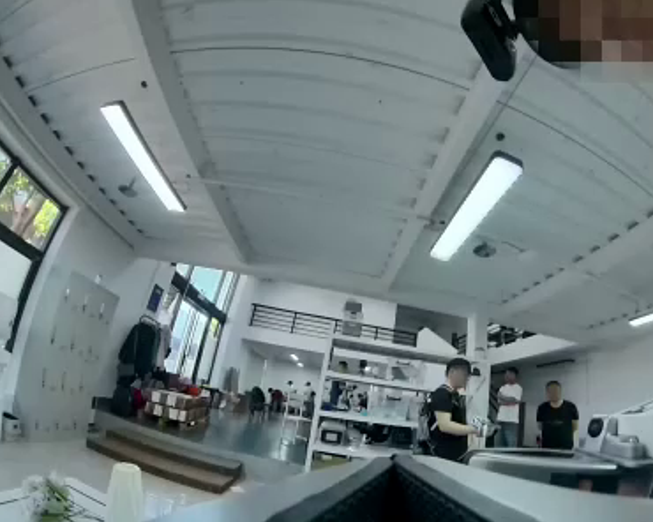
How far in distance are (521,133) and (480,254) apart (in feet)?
3.249

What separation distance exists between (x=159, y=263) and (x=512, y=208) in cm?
503.5

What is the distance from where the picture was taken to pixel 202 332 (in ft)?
18.974

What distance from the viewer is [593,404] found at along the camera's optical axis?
117.07 inches

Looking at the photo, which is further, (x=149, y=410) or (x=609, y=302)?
(x=149, y=410)

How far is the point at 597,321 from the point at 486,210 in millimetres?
3691

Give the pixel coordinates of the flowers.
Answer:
(48, 499)

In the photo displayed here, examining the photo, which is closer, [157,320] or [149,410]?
[149,410]

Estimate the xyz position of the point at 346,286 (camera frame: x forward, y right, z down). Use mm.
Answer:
(3495, 261, 332)

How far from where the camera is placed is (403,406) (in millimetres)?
2521

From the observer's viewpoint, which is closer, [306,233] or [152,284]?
[306,233]

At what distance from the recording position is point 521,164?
4.012 ft

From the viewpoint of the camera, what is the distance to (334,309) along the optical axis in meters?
5.403

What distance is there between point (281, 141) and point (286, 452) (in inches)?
135.74

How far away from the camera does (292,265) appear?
360.8 centimetres

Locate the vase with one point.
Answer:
[127,492]

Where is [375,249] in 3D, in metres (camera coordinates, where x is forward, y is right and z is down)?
(3.013, 0.543, -0.139)

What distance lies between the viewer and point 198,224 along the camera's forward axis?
10.957 feet

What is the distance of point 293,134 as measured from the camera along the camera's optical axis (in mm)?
1940
